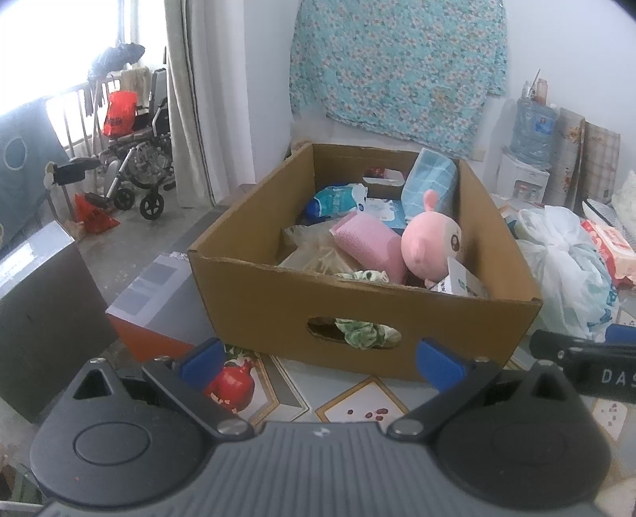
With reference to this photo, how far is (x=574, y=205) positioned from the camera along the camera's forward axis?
4.532 feet

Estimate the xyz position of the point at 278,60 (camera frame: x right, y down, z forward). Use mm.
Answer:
(-259, -1254, 1433)

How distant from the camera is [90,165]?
4.099ft

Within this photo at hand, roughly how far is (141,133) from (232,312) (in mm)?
1682

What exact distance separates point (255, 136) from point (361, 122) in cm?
70.0

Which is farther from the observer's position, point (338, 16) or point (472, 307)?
point (338, 16)

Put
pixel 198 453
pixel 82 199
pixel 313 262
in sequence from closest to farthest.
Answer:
pixel 198 453 < pixel 313 262 < pixel 82 199

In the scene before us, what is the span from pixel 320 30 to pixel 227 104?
805 mm

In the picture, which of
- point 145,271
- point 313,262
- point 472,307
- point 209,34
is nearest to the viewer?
point 472,307

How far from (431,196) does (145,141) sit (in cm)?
164.0

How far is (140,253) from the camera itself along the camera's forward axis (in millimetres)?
1278

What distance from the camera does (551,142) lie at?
4.058 feet

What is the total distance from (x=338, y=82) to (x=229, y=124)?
74.2 centimetres

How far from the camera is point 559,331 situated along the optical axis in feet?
0.82

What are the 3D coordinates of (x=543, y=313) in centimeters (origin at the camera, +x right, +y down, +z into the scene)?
(24.9, 4.8, 26.7)

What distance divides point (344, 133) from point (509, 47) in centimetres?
126.5

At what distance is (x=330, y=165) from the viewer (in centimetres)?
53.5

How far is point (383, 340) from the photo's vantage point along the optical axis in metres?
0.24

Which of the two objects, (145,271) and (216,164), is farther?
(216,164)

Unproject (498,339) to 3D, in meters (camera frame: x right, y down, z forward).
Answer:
(0.142, 0.054, 0.206)

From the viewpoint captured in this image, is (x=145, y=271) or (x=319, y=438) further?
(x=145, y=271)

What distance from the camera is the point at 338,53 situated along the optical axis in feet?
4.83

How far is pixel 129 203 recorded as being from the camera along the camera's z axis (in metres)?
1.65
